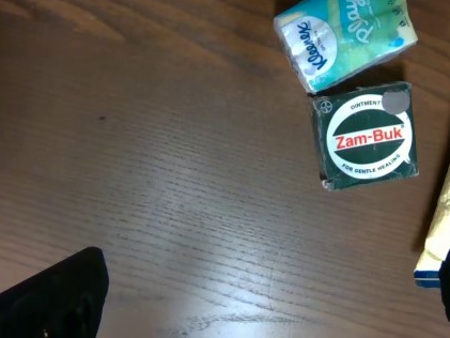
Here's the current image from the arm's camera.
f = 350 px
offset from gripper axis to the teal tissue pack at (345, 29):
4.4 centimeters to the right; 4.4 centimeters up.
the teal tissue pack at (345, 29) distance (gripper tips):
15.5 centimeters.
